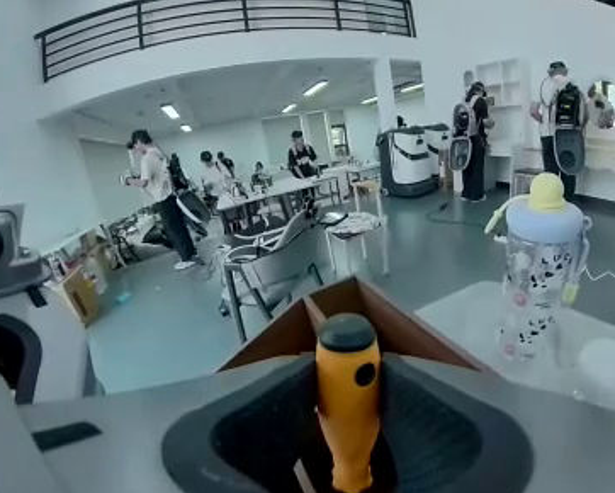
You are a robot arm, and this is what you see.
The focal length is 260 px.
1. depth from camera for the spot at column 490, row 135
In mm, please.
3014 mm
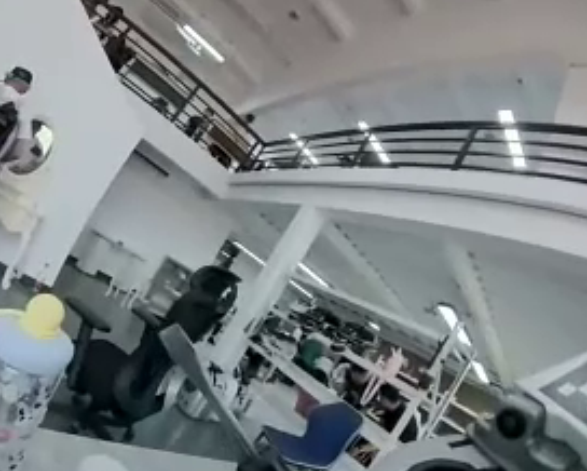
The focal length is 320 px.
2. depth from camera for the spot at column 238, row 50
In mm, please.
6013 mm
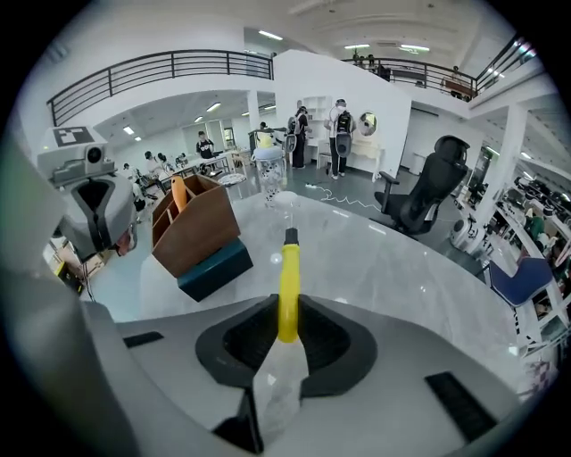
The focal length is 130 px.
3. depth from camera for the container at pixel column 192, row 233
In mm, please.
206 mm
